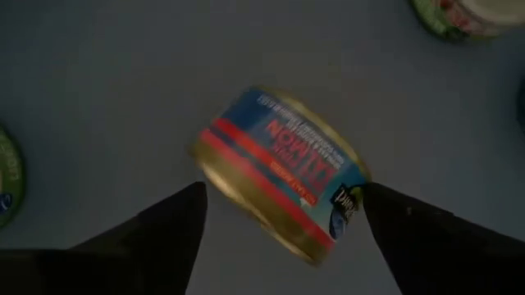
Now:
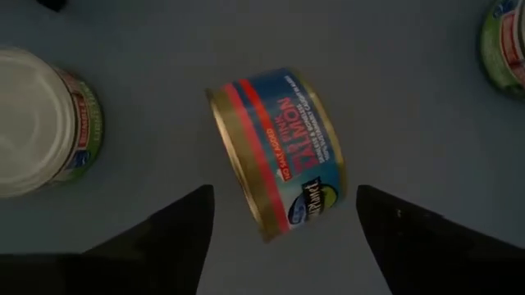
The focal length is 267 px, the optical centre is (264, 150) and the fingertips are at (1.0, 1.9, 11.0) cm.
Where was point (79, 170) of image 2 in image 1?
[3, 218]
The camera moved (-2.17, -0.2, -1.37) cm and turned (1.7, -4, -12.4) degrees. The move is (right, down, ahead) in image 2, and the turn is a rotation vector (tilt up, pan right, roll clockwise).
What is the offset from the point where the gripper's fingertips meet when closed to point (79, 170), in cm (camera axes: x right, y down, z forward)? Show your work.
In image 1: (3, 218)
Lens distortion: small
Without the rotation = (3, 218) rotated by (-1.7, 4, 12.4) degrees = (27, 169)
Shift in x = 27 - 79 = -52 px
Pixels from centre = 27 - 264 = -237 px
Depth = (focal length × move right - pixels from centre × move ahead) / shift = (267 × (-2.17) - (-237) × (-1.37)) / (-52) = (-579.39 - 324.69) / (-52) = -904.08 / (-52) = 17.4 cm
Right of the camera ≈ -12.2 cm
Down from the camera ≈ 1.4 cm
Offset = (right, down, depth) - fingertips = (-12.2, 1.4, 17.4) - (1.0, 1.9, 11.0) = (-13.2, -0.5, 6.4) cm
Would the fingertips close on that exact spot? no
